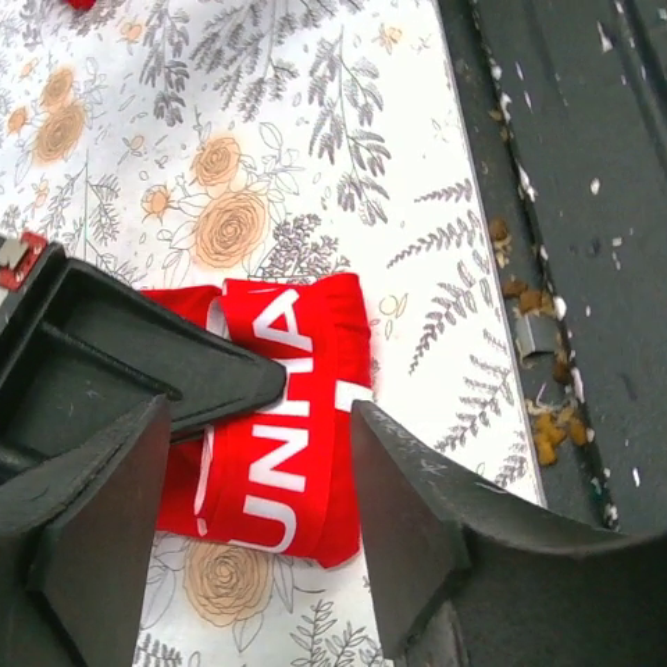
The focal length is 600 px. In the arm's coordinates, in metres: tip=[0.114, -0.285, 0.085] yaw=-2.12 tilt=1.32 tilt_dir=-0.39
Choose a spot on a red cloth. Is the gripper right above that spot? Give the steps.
Red cloth: at (273, 499)
Spot straight below the gripper: (335, 450)
Gap right in the image ≈ -0.019 m
Gap up in the image ≈ -0.014 m
Image right, in the arm's axes = (cos(yaw), sin(yaw)) = (cos(-2.12), sin(-2.12)) = (-0.522, -0.853)
Image up, in the arm's axes = (-sin(yaw), cos(yaw)) = (0.853, -0.522)
Move = gap right * image right + gap up * image up = -0.019 * (-0.522, -0.853) + (-0.014) * (0.853, -0.522) = (-0.002, 0.024) m
Goal = tip + move = (0.114, -0.285) + (-0.002, 0.024) = (0.112, -0.261) m
Distance to move = sqrt((-0.002)^2 + 0.024^2) = 0.024 m
Lined up (within 0.02 m)? 0.024 >= 0.02, so no
